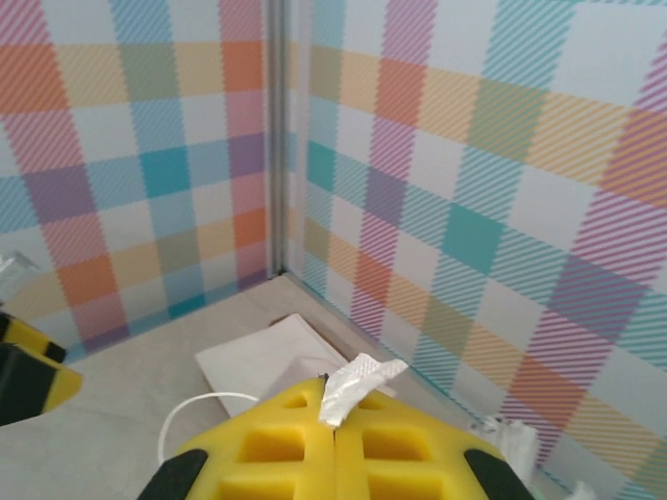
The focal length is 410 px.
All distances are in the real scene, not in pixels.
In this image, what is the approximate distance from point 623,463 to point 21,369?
68.9 cm

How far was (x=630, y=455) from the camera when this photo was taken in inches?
20.70

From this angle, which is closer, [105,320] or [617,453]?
[617,453]

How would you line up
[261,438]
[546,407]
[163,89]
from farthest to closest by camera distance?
[163,89] > [546,407] > [261,438]

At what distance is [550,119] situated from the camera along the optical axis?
0.475 metres

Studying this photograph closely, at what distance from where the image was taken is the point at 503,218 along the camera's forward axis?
55.8 centimetres

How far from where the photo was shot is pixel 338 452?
6.2cm

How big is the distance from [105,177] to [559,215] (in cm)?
69.5

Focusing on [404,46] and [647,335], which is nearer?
[647,335]

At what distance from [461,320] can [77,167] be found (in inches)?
26.48

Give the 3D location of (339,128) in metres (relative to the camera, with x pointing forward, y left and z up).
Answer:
(0.753, -0.019, 0.226)

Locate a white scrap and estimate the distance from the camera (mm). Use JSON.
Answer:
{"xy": [360, 377], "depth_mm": 76}

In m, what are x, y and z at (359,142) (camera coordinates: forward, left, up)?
(0.725, -0.054, 0.194)

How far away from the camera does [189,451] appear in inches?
2.48

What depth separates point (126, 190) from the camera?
727 millimetres

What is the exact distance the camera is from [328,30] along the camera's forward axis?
0.696 m

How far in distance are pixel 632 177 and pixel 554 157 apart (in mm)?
82

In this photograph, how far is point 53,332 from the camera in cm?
75.6
